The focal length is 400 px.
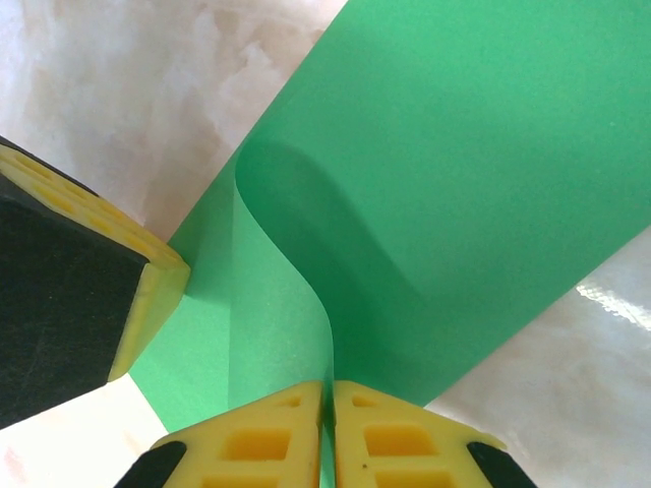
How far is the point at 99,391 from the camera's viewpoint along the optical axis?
0.515ft

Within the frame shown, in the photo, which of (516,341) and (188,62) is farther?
(188,62)

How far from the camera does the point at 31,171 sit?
0.317 ft

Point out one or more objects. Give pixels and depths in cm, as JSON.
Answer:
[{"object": "sheet", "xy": [467, 164], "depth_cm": 10.2}]

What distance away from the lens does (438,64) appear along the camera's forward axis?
0.10 meters

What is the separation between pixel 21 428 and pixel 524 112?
0.23 m

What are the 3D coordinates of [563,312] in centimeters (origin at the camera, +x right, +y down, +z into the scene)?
(5.8, 1.6, 9.8)

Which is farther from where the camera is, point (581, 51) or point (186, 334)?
point (186, 334)

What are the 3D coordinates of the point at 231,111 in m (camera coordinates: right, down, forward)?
(-0.030, -0.043, 0.126)

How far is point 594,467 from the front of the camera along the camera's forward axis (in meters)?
0.10

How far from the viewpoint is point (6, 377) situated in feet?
0.25

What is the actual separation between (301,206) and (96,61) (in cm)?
9.8

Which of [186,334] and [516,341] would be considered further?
[186,334]

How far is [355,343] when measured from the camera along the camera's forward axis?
4.54 inches

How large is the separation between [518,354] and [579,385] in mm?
15

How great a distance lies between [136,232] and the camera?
117 mm

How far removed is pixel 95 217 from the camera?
0.10 metres

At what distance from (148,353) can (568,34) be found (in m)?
0.16
